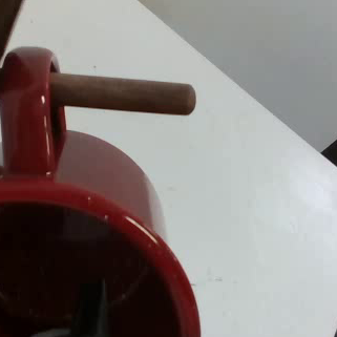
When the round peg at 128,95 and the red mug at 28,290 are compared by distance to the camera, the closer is the round peg.
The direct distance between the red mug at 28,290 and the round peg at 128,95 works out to 4 inches.
